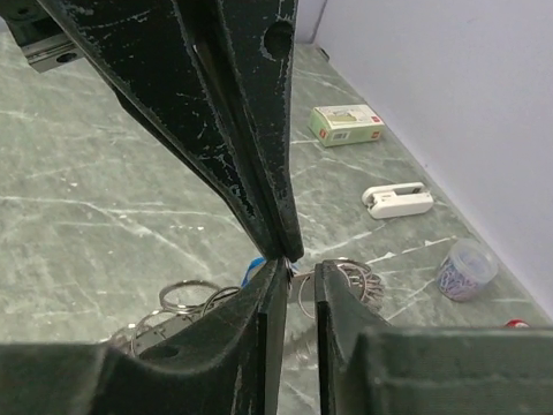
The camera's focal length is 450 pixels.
How far is the white clip at (x=396, y=201) away from the spot at (x=66, y=158)?
1. 594 mm 2. 411 mm
2
What's the camera depth reading for the spot at (x=300, y=28)?
1. 370 mm 2. 582 mm 3. 1439 mm 4. 915 mm
4
which one is more distant the spot at (x=58, y=1) or the green-white box at (x=347, y=123)
1. the spot at (x=58, y=1) 2. the green-white box at (x=347, y=123)
2
Where along the depth axis is the white clip at (x=396, y=201), counting from the camera?
1. 1227 mm 2. 298 mm 3. 2490 mm 4. 605 mm
4
The spot at (x=66, y=158) or the spot at (x=172, y=146): which one is nearer the camera?
1. the spot at (x=66, y=158) 2. the spot at (x=172, y=146)
2
How far away from the viewer does the spot at (x=462, y=187) sit?
1. 323 mm 2. 222 mm 3. 471 mm 4. 686 mm
4
